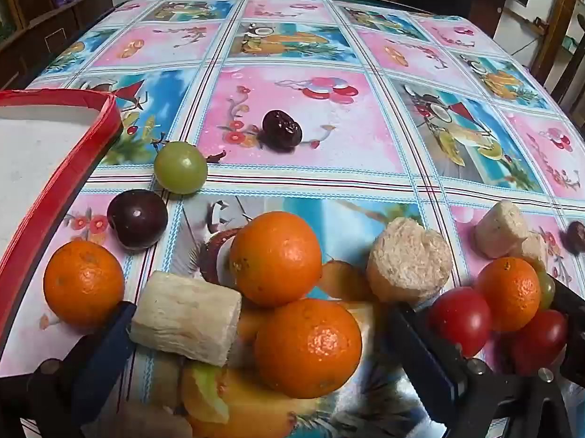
[INFO] closest between the green grape at (180, 167) and the dark date at (282, 129): The green grape.
[INFO] estimated depth of the dark plum at (136, 219): 11 cm.
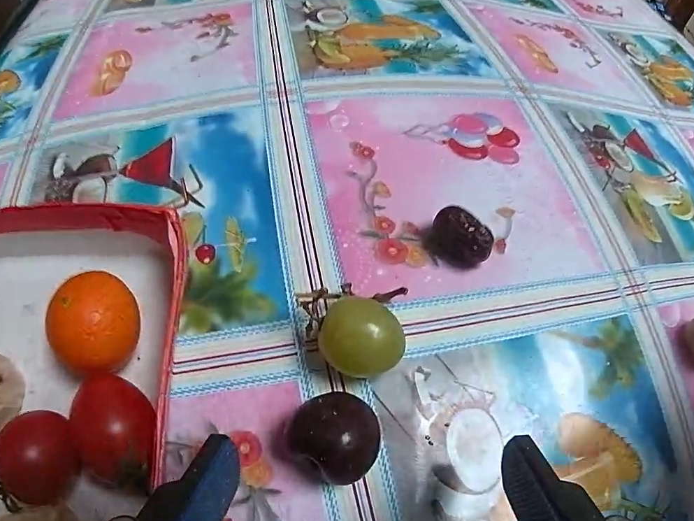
[INFO] closest between the green grape at (362, 336) and the wrinkled dark date at (461, 248): The green grape.
[INFO] estimated depth of the tabletop at (516, 63): 25 cm.
